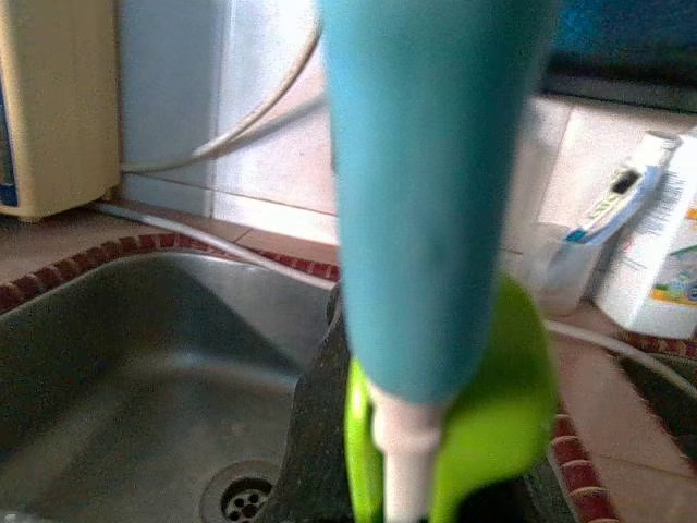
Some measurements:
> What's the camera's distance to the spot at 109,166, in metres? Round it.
Along the camera's viewing axis, the spot at 109,166 is 0.50 m out.
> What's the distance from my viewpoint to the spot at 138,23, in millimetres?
Looking through the camera, the spot at 138,23 is about 488 mm away.
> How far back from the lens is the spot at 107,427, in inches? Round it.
The spot at 107,427 sits 16 in from the camera.
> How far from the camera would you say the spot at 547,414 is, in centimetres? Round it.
Along the camera's viewing axis, the spot at 547,414 is 6 cm out.
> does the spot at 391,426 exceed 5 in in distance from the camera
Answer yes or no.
no
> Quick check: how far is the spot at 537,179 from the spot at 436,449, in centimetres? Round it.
Measured point to point, the spot at 537,179 and the spot at 436,449 are 48 cm apart.
